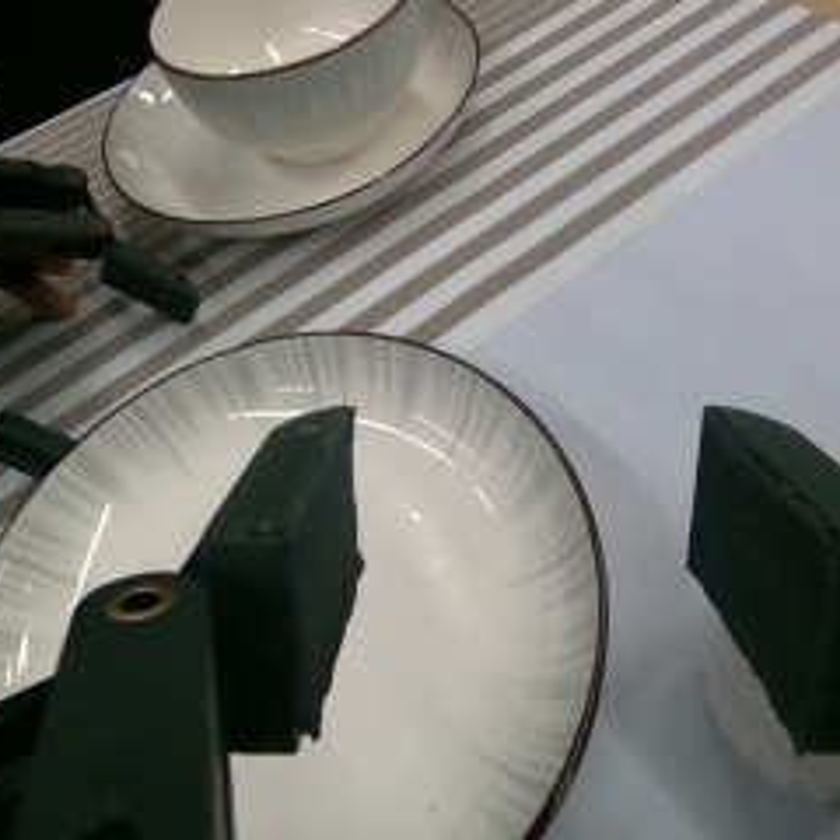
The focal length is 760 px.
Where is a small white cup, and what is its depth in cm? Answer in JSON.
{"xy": [288, 71], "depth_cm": 28.2}
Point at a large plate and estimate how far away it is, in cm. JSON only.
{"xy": [442, 761], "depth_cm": 19.5}
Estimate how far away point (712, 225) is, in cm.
30.2
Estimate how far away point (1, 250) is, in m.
0.284
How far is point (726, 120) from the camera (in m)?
0.334
